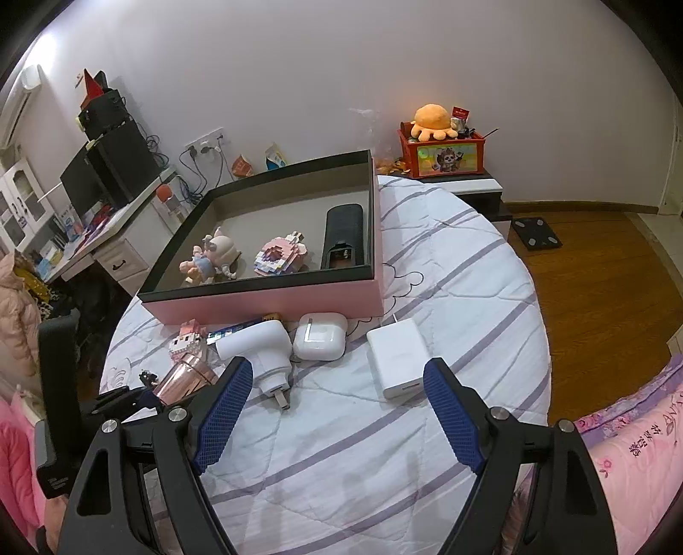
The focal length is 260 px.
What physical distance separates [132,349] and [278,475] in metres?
0.27

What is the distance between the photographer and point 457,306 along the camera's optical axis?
20.7cm

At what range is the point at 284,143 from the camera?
1.06 metres

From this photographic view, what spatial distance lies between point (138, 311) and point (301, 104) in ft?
3.41

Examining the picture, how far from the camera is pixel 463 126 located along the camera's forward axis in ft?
2.85

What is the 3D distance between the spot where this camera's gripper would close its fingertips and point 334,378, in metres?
0.07

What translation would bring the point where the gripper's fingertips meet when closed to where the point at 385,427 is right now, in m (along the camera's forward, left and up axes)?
(0.033, -0.032, -0.056)

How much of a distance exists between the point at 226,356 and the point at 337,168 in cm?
29.7

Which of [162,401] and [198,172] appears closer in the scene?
[162,401]

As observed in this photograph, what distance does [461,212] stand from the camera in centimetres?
28.2

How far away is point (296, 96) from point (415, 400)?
46.69 inches

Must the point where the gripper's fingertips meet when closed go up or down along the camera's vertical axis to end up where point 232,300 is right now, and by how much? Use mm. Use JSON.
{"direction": "up", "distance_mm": 29}

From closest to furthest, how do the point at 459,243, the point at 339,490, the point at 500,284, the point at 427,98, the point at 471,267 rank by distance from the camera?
the point at 339,490, the point at 500,284, the point at 471,267, the point at 459,243, the point at 427,98

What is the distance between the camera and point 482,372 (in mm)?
166

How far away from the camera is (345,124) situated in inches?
38.89

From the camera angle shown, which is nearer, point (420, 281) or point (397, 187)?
point (420, 281)

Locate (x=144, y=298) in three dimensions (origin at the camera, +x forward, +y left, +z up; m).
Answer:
(0.255, 0.230, -0.007)

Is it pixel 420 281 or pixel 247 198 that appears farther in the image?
pixel 247 198

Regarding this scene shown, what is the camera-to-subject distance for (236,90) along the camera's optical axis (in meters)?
0.84

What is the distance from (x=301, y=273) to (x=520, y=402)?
191mm

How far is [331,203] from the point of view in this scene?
35.7cm

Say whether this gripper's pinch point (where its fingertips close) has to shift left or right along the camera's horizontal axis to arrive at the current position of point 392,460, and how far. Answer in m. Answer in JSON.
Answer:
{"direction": "right", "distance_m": 0.036}

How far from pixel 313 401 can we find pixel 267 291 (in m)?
0.10

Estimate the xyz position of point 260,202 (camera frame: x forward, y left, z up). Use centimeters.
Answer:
(40.1, 12.4, 14.8)

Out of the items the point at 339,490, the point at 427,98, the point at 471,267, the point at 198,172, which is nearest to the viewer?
the point at 339,490

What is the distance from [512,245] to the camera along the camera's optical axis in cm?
112.2

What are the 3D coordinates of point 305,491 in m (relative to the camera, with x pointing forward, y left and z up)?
(0.142, 0.021, -0.136)
